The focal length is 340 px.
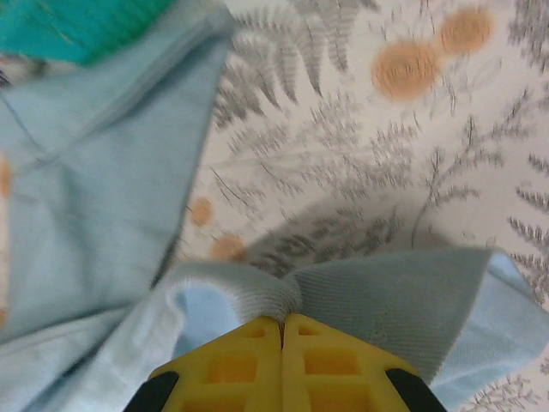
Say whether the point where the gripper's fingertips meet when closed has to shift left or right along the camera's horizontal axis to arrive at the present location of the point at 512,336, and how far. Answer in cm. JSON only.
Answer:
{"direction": "right", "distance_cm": 11.4}

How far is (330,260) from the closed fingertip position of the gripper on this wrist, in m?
0.139

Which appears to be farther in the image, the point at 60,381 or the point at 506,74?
the point at 60,381

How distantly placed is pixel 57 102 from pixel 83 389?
0.223 meters

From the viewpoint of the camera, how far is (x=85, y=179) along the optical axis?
28.6 centimetres

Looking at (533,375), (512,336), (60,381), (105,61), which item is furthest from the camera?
(105,61)

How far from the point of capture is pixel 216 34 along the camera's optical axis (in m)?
0.260

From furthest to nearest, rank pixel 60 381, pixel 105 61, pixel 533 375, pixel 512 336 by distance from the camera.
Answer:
pixel 105 61, pixel 60 381, pixel 533 375, pixel 512 336

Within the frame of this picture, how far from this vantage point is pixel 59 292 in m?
0.276

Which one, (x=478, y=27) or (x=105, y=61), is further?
(x=105, y=61)

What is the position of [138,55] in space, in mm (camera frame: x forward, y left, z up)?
(266, 111, 120)

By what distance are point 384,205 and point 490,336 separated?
0.301 ft

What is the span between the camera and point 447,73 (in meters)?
0.208

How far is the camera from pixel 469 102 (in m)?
0.204

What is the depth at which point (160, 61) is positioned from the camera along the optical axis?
26.3 cm

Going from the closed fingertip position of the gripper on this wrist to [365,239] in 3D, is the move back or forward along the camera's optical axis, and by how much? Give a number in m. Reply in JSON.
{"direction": "forward", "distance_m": 0.127}

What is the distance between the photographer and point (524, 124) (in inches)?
7.66

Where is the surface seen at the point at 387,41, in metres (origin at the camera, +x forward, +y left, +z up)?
(0.220, -0.073, 0.109)

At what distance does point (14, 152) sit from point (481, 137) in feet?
1.230

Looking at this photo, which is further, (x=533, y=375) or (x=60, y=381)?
(x=60, y=381)

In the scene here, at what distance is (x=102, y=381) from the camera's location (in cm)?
20.2

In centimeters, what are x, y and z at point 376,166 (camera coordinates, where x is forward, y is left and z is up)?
(22.0, -6.5, 2.5)

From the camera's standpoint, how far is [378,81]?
22.1 cm

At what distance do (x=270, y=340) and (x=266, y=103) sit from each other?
0.200m

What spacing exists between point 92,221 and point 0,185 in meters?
0.131

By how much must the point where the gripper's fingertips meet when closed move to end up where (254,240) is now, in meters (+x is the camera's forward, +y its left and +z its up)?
(0.152, 0.018, 0.010)

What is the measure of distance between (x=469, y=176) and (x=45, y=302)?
335 mm
